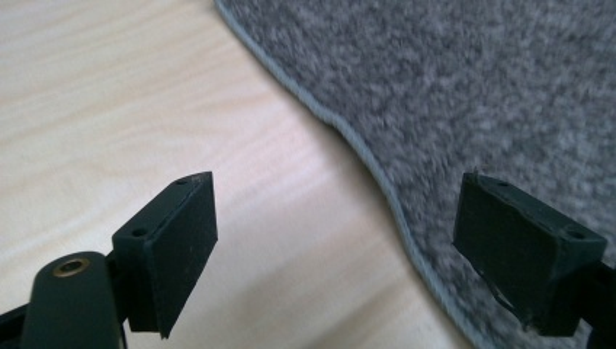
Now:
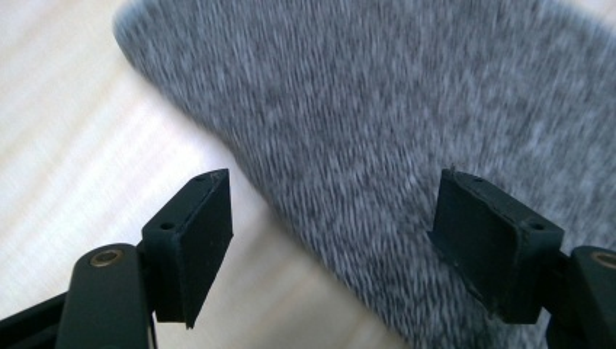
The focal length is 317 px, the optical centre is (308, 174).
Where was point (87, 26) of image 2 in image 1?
out of view
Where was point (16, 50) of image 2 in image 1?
out of view
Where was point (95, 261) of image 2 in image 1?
on the gripper
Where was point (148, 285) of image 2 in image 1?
on the gripper
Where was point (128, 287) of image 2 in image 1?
on the gripper
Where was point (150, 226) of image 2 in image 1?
on the gripper
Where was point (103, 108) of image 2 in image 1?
out of view
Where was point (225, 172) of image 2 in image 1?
on the gripper
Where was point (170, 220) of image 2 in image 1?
on the gripper
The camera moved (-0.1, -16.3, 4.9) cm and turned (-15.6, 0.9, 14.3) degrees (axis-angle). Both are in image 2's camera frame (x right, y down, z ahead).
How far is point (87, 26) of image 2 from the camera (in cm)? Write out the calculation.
Match in image 1: out of view, so can't triangulate
Estimated depth ~ 14.6 cm
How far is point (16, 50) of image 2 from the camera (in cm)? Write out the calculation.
Match in image 1: out of view, so can't triangulate
Estimated depth ~ 14.5 cm
